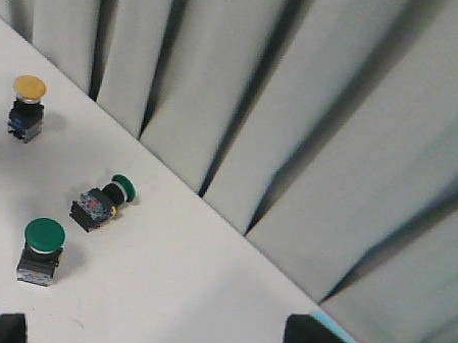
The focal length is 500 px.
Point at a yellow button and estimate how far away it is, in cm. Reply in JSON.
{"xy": [30, 88], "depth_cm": 59.2}
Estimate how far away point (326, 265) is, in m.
0.584
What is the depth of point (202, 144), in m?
0.625
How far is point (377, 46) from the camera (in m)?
0.440
